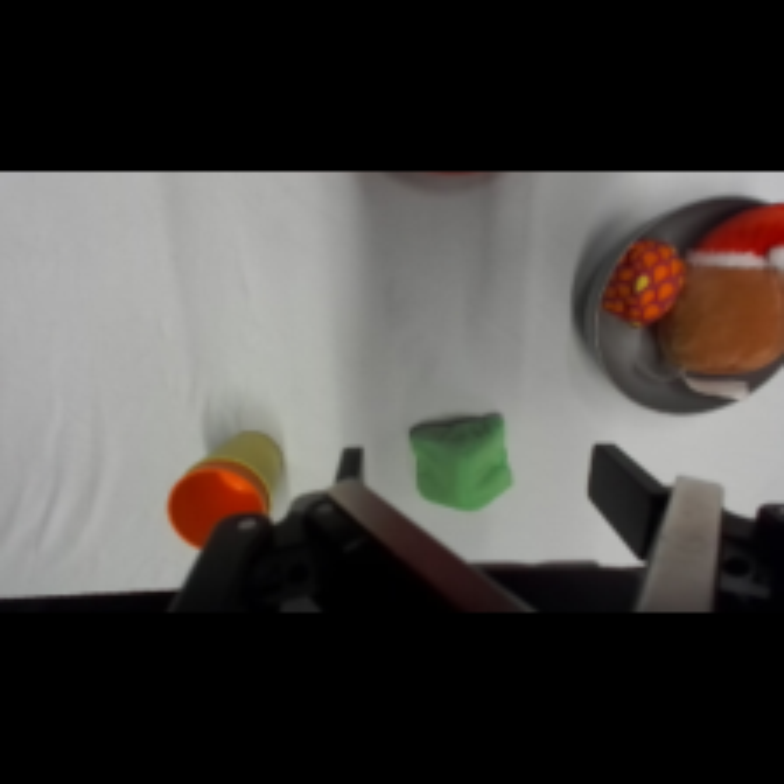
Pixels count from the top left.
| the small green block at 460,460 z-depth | 40.0 centimetres |
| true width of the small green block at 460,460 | 9.1 centimetres |
